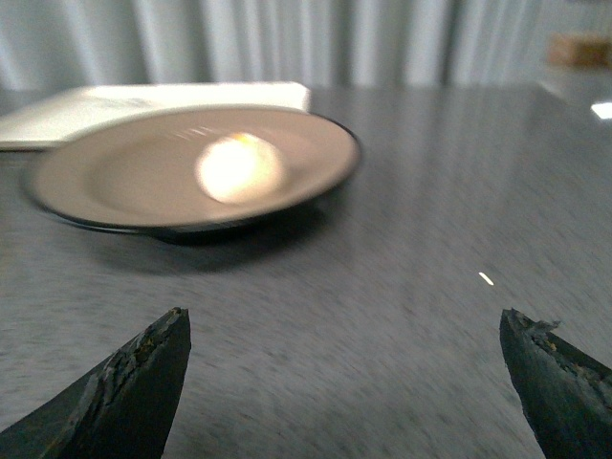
What's the distance to pixel (x=367, y=156) from the camera position?
(1) 129 millimetres
(2) 74 millimetres
(3) 225 millimetres
(4) 395 millimetres
4
What's the distance to pixel (x=168, y=260) from the camera position?
(1) 242 millimetres
(2) 121 millimetres
(3) 484 millimetres
1
What's the distance to pixel (x=475, y=196) from the camera position?
(1) 67 millimetres
(2) 146 millimetres
(3) 316 millimetres
3
